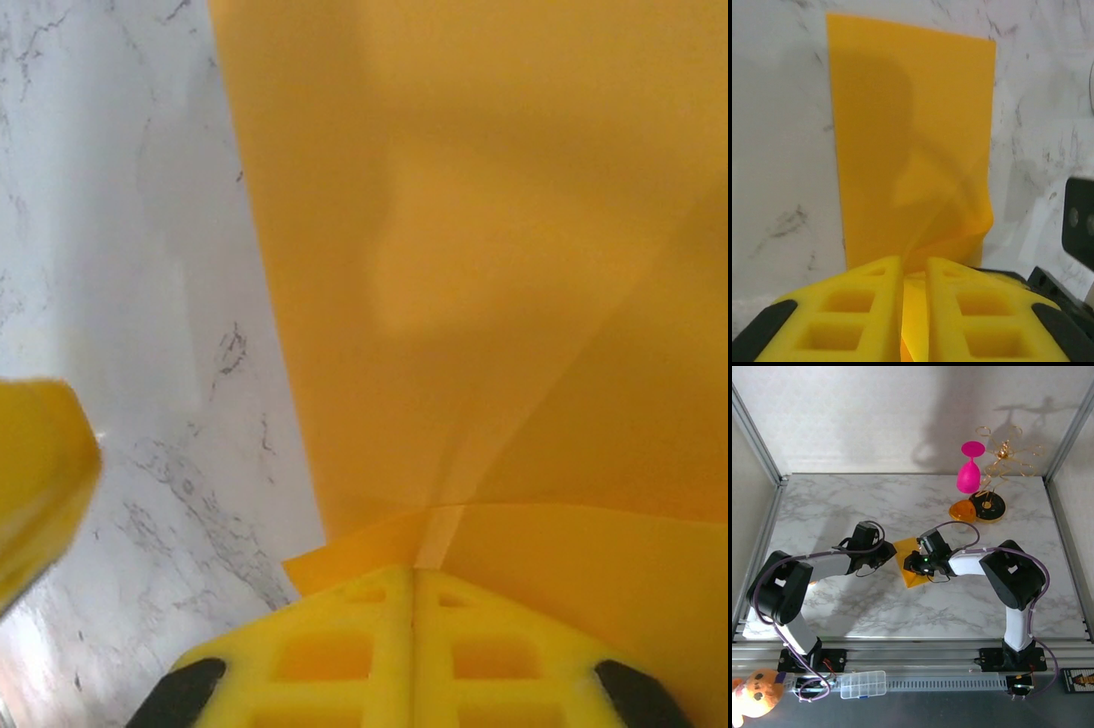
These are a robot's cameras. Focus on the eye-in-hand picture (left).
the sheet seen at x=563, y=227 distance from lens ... 68 millimeters.
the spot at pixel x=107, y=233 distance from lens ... 168 millimeters.
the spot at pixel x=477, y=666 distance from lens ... 71 millimeters.
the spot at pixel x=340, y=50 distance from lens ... 92 millimeters.
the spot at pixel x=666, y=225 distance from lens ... 59 millimeters.
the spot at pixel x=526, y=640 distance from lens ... 68 millimeters.
